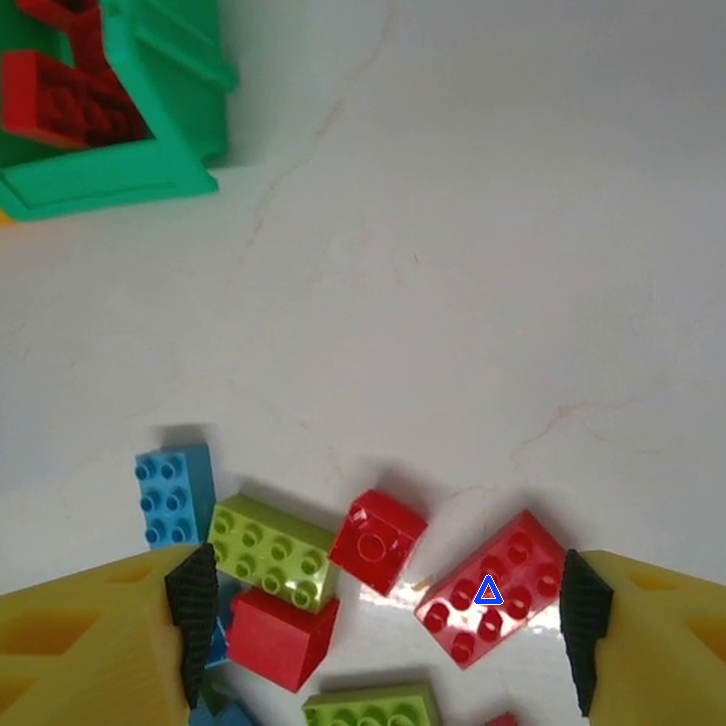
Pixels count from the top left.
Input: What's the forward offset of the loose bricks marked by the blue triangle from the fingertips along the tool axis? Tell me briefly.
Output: 105 mm.
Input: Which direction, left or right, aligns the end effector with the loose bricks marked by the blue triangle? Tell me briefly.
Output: The loose bricks marked by the blue triangle? right.
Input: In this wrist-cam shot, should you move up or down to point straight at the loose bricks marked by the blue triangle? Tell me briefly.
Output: Nudge it down.
